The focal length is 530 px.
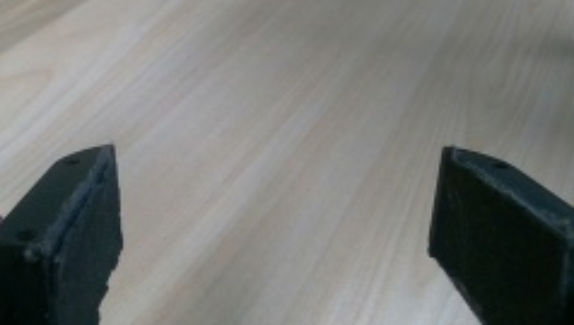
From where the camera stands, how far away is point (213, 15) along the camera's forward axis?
10.02 inches

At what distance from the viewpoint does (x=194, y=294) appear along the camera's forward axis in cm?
17.2

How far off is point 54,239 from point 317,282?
0.440 ft

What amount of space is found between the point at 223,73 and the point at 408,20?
12.5 cm

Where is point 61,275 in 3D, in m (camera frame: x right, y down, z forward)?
(-0.030, 0.015, 0.067)

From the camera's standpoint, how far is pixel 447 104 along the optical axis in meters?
0.270

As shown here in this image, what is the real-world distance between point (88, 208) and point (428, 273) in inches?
6.24

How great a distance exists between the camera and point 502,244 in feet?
0.278

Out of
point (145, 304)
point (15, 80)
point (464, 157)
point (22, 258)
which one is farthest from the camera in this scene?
point (15, 80)

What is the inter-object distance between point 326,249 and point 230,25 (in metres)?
0.121

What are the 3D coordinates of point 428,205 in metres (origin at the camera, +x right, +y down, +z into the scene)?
(0.058, 0.018, 0.228)

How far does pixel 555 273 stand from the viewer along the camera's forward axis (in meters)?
0.073

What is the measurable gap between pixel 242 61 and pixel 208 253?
10.0cm

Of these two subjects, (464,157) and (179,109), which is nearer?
(464,157)

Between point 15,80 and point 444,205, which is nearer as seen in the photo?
point 444,205

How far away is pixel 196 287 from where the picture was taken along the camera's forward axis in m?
0.174

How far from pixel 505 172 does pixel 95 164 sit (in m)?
0.070

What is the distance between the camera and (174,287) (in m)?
0.172

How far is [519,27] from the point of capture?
334 mm

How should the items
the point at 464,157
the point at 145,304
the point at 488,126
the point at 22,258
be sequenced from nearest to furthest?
1. the point at 22,258
2. the point at 464,157
3. the point at 145,304
4. the point at 488,126

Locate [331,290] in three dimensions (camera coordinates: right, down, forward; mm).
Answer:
(15, 46, 191)

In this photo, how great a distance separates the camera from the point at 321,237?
20.2cm

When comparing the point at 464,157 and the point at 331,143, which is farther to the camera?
the point at 331,143
